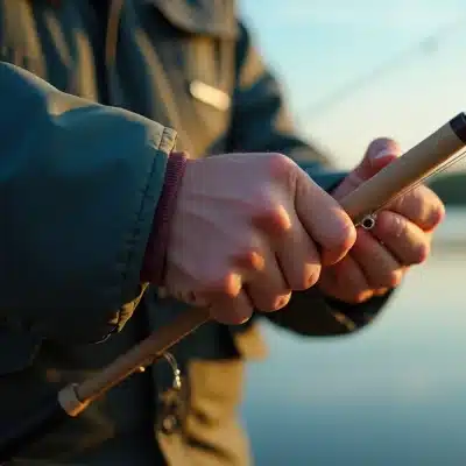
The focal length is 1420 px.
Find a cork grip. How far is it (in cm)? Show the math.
Position in the image: (197, 316)
Opposite edges: (64, 407), (463, 127)
Span in pixels = √((463 - 64)² + (407 - 127)²) = 487 px
Actual span ≈ 29.7 cm
Distance from the camera = focal length × actual span / span in pixels = 1420 × 29.7 / 487 = 86.6 cm
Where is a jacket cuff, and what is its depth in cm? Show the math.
Position in the image: (163, 221)
Opposite edges: (149, 282), (178, 153)
Span in pixels = √((178 - 149)² + (282 - 153)²) = 132 px
Actual span ≈ 7.7 cm
Distance from the camera = focal length × actual span / span in pixels = 1420 × 7.7 / 132 = 82.8 cm
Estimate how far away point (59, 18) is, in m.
1.02
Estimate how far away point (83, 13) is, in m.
1.05
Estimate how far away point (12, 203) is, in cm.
81.1
